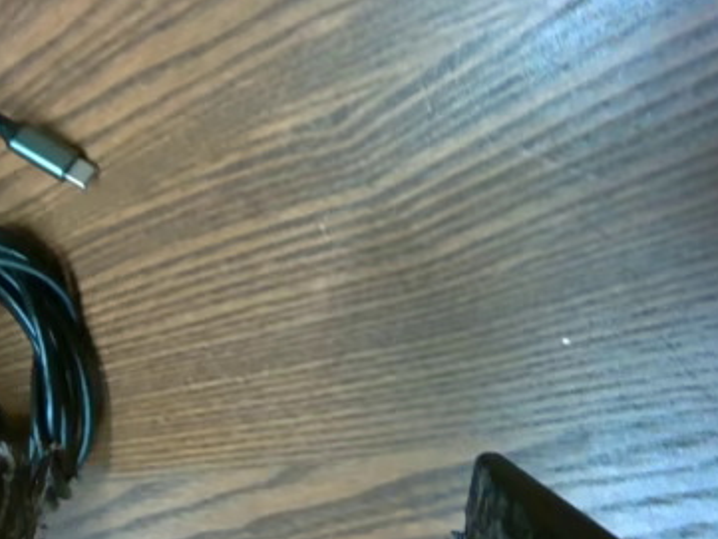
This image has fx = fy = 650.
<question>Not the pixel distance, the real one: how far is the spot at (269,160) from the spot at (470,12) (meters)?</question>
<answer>around 0.062m</answer>
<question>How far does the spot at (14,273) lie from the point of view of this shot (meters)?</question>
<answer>around 0.215m</answer>
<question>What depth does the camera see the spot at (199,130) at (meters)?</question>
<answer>around 0.176m</answer>
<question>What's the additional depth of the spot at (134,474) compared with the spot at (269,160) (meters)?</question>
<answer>around 0.065m</answer>
